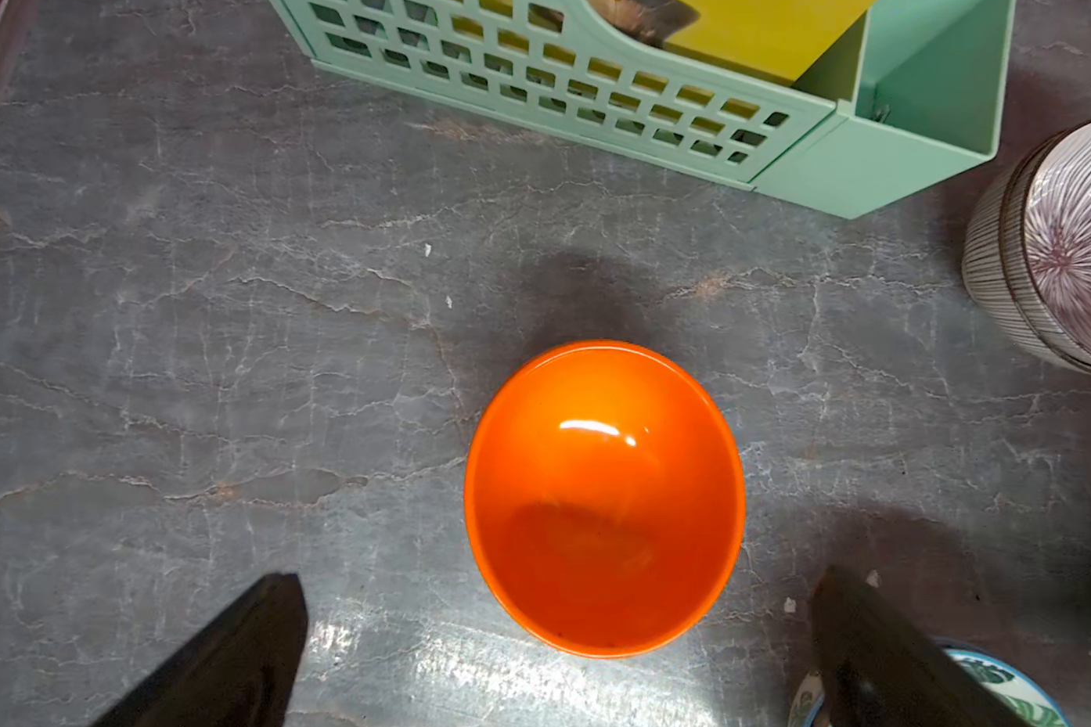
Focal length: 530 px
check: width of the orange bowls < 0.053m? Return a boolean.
False
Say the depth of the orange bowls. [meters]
Approximately 0.249m.
